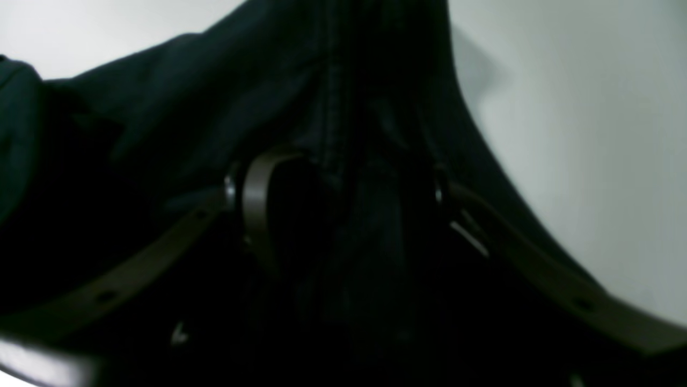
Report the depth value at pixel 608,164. 10.1 centimetres.
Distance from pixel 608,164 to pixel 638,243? 2.8 centimetres.
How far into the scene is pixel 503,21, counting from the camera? 11.6 centimetres.
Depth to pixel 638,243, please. 9.5 centimetres.
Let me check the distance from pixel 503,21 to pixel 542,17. 1.5 centimetres.
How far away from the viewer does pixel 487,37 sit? 11.5 centimetres.
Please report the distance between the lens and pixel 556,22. 11.3 centimetres.
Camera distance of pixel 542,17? 11.4 centimetres.
